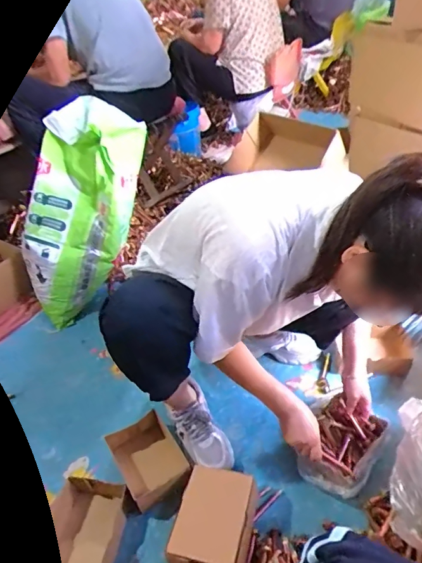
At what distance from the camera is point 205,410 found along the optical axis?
2.942ft

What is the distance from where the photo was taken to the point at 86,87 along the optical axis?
58.58 inches

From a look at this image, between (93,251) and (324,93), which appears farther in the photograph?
(324,93)

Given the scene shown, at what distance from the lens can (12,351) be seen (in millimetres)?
1169

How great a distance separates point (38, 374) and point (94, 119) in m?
0.709

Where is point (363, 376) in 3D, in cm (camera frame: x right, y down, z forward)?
(31.2, 19.5, 84.8)

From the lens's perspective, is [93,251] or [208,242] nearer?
[208,242]

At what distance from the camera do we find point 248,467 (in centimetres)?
89.6

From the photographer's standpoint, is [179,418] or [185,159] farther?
[185,159]

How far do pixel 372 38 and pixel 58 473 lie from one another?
45.61 inches

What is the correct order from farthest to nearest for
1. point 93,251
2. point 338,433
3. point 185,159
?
point 185,159
point 93,251
point 338,433

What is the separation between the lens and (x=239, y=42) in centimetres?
167.5

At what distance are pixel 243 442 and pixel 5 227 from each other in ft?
4.158

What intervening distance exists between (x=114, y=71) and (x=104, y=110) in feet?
0.658

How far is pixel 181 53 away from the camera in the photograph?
5.828 feet

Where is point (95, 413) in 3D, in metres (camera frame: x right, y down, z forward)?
(-0.278, 0.318, 1.000)

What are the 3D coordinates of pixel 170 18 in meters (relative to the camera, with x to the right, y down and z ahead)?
(-0.242, -1.582, 2.493)

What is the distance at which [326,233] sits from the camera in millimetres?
623

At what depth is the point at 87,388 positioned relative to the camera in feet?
3.482

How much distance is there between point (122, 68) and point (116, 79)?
0.080m

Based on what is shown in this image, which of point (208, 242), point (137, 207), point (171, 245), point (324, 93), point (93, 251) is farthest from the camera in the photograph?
point (324, 93)

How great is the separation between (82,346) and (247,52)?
1.305 m

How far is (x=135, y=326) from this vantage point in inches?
28.25
